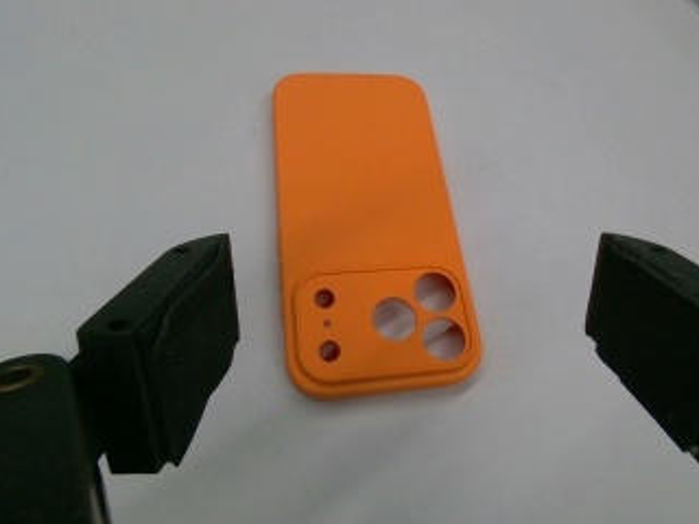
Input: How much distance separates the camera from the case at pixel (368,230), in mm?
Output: 199 millimeters or so.
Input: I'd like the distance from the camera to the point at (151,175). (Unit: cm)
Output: That's 21.2 centimeters.
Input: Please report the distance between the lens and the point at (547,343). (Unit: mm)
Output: The point at (547,343) sits about 197 millimeters away.
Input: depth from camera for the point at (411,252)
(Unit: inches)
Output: It's 7.7 inches away.
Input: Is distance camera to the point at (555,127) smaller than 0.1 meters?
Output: No
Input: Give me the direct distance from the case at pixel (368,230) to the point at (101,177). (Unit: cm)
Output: approx 11.6 centimeters
